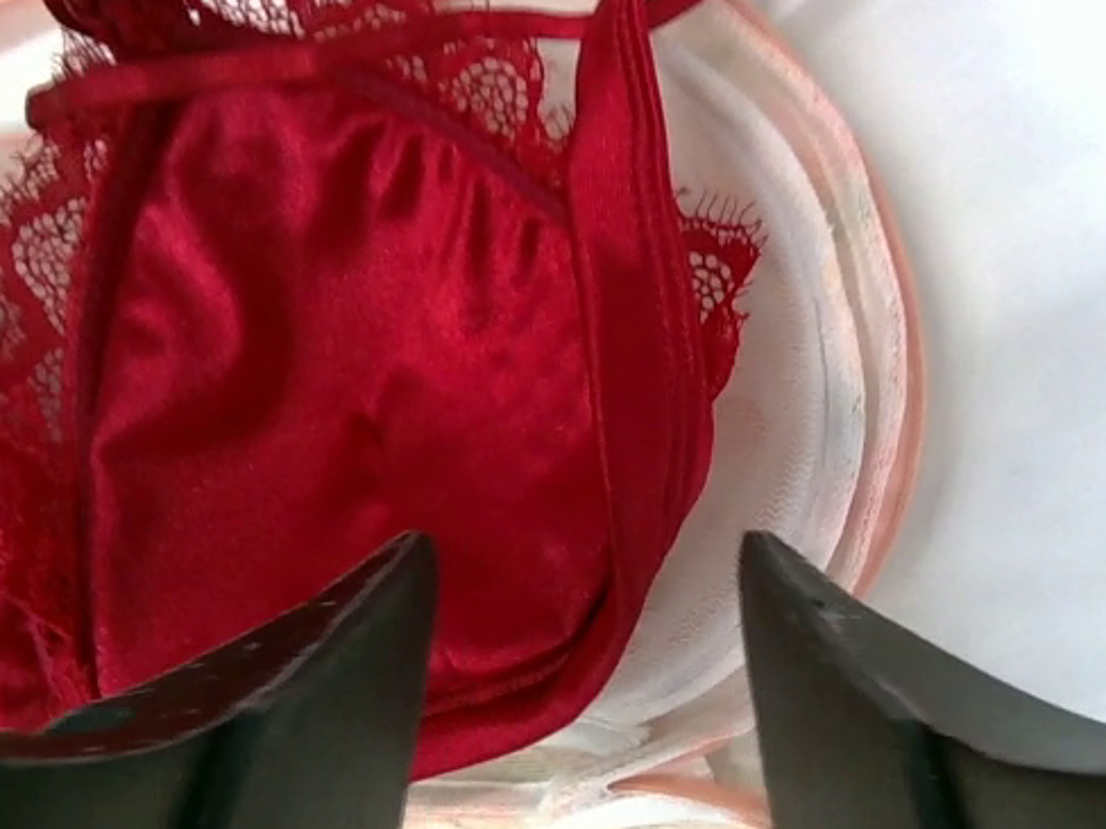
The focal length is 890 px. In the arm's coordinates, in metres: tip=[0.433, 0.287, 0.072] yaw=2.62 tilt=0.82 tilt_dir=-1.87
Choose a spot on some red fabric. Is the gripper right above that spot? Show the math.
Red fabric: pixel (327, 302)
Going straight down, the gripper lands at: (598, 545)
Error right in the image ≈ -0.056 m
Error up in the image ≈ 0.044 m
Image right, in the arm's axes = (cos(yaw), sin(yaw)) = (cos(2.62), sin(2.62)) = (-0.867, 0.498)
Image up, in the arm's axes = (-sin(yaw), cos(yaw)) = (-0.498, -0.867)
Move = error right × image right + error up × image up = -0.056 × (-0.867, 0.498) + 0.044 × (-0.498, -0.867) = (0.027, -0.066) m
Goal = tip + move = (0.433, 0.287) + (0.027, -0.066) = (0.460, 0.221) m
Distance to move = √(0.027² + (-0.066)²) = 0.071 m
Lined up (within 0.02 m)? 0.071 ≥ 0.02, so no
